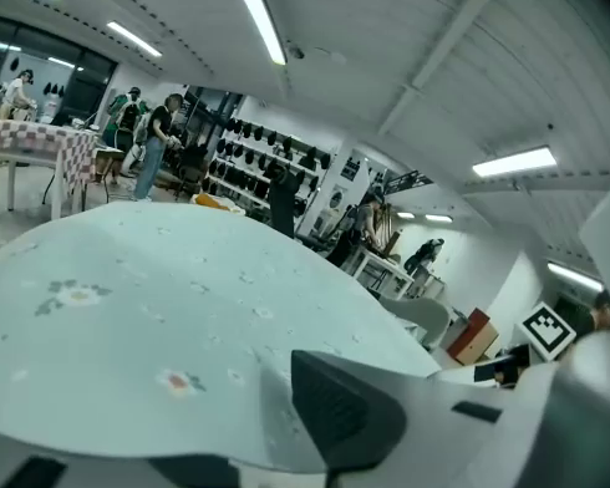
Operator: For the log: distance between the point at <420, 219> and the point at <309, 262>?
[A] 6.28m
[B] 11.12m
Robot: A
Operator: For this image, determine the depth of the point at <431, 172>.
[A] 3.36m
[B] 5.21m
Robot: A
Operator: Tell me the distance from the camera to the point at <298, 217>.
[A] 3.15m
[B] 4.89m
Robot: A
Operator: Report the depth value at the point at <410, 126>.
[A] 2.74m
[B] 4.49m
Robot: A
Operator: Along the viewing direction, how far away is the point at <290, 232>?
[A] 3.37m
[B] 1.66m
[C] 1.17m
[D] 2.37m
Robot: B
